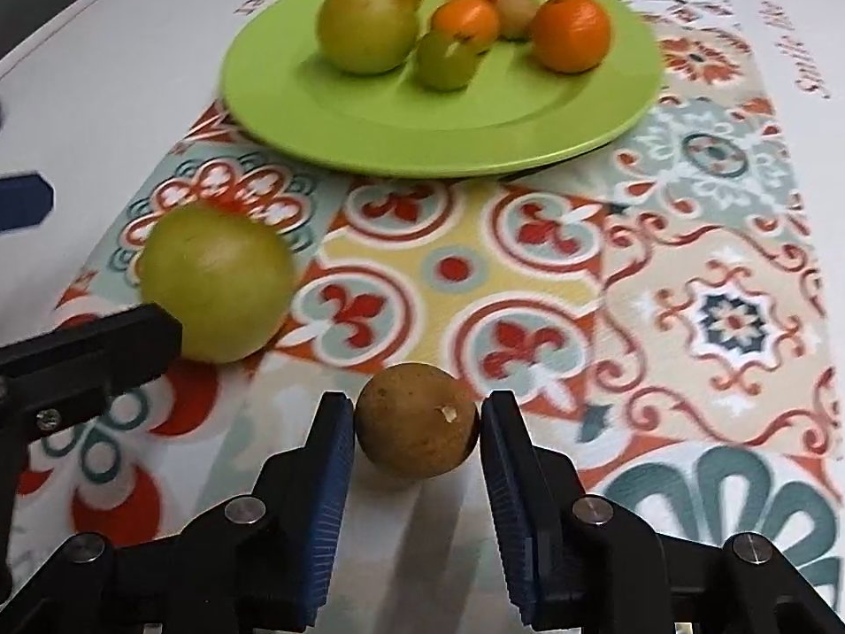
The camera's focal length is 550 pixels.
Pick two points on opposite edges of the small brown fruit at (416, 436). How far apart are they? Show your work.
True span: about 2.7 cm
Edges: (416, 362), (416, 481)
Span in pixels = 481 - 362 = 119 px
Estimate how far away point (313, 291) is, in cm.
18.2
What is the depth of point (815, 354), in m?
0.15
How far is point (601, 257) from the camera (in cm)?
18.4
